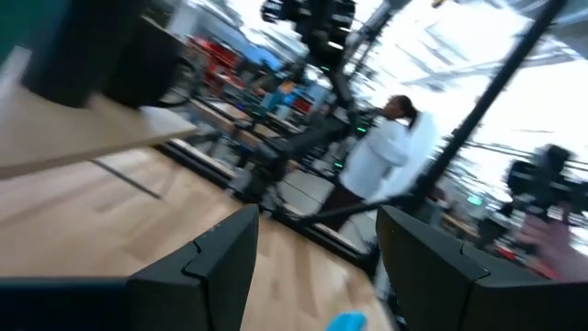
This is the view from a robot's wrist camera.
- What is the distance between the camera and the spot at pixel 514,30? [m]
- 3.074m
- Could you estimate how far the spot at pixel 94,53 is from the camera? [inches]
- 10.9in
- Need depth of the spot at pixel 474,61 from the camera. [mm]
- 3873mm
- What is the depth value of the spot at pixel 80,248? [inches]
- 13.1in
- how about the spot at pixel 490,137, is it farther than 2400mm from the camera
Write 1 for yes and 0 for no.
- 1
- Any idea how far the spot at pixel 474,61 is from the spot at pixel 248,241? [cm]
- 468.3cm
